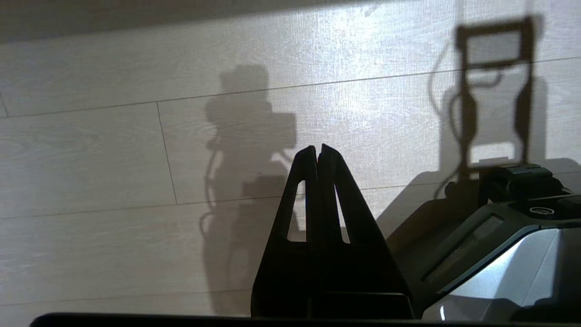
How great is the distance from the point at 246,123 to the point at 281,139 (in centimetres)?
6.8

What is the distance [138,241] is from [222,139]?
0.277 m

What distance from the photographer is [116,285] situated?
2.023 feet

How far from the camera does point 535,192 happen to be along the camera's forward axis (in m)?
0.410

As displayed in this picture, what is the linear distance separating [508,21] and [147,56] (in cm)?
59.7

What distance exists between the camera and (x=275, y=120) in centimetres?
52.3

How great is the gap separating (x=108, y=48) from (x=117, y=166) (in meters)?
0.211

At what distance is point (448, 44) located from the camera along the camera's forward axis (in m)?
0.481

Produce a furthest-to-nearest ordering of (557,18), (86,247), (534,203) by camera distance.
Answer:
(86,247) > (557,18) > (534,203)

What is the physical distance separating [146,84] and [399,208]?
1.673ft

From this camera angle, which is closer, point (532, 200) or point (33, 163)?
point (532, 200)

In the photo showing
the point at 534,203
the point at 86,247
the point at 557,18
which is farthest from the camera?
the point at 86,247

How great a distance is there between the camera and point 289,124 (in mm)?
524

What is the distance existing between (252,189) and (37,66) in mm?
436

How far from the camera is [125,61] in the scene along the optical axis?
510 mm

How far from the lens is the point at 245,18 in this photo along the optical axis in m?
0.487

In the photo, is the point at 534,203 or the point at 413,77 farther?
the point at 413,77

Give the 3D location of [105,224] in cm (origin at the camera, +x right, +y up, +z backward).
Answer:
(-37.4, -11.8, -58.5)

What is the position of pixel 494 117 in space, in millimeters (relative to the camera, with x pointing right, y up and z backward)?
(348, 82, -505)

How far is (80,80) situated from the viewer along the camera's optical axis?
52.1 cm

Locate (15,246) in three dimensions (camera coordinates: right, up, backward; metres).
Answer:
(-0.573, -0.167, -0.604)

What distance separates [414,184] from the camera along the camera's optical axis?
0.539 metres

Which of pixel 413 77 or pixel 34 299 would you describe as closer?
pixel 413 77
